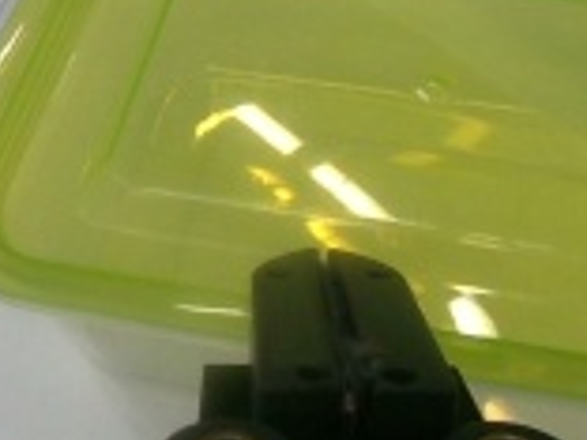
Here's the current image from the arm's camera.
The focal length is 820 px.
Question: what depth is the green tray located at (460, 141) at
(in centimetres)
Answer: 18.0

Question: what depth is the spot at (532, 329) at
(in centimetres)
Answer: 16.1

Question: what depth is the spot at (491, 268) at
(in centimetres)
Answer: 16.8

Question: what depth is the spot at (58, 392) at
(in centimetres)
Answer: 15.7

Question: what depth is the spot at (88, 377) at
(in centimetres)
Answer: 15.9

Question: what depth is the spot at (363, 141) at
(in centimetres)
Answer: 17.6

Question: please estimate depth for the spot at (396, 235)
(in centimetres)
Answer: 17.0

